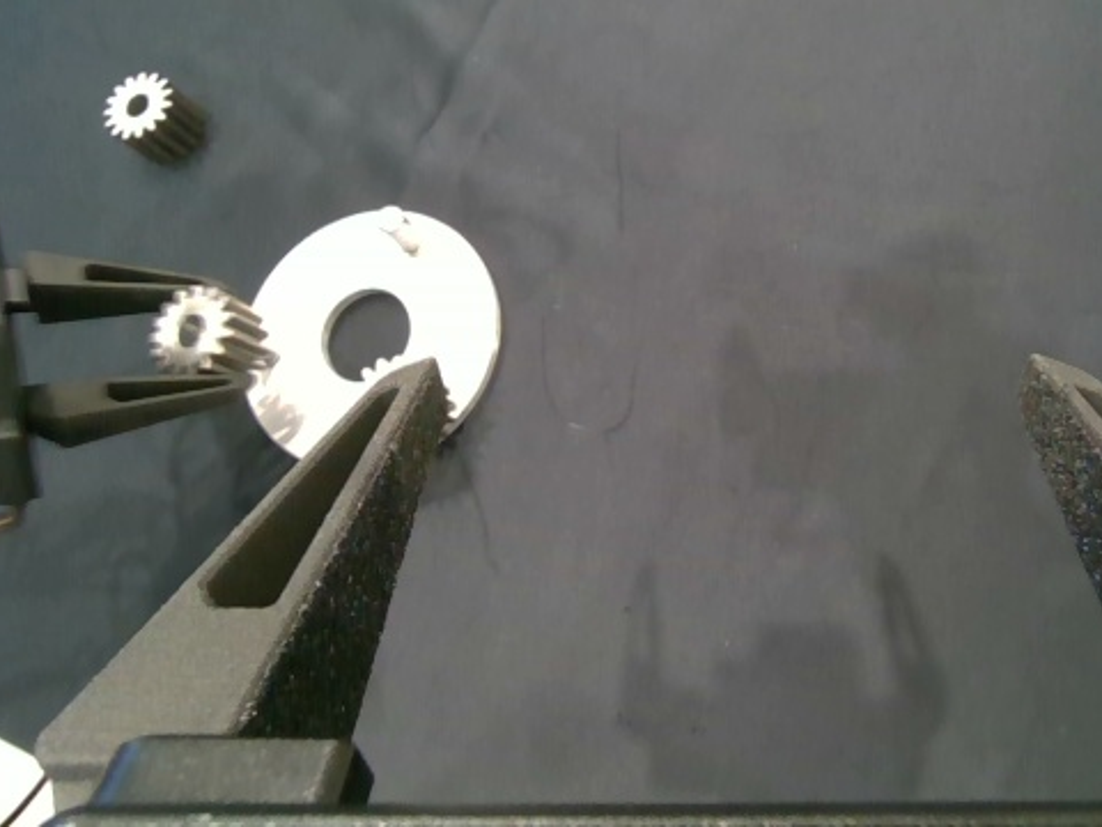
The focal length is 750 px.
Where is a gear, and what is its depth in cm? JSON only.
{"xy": [205, 329], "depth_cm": 33.1}
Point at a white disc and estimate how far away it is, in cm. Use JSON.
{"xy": [354, 263], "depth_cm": 39.1}
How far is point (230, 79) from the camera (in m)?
0.447
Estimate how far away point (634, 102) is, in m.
0.396
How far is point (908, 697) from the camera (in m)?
0.307
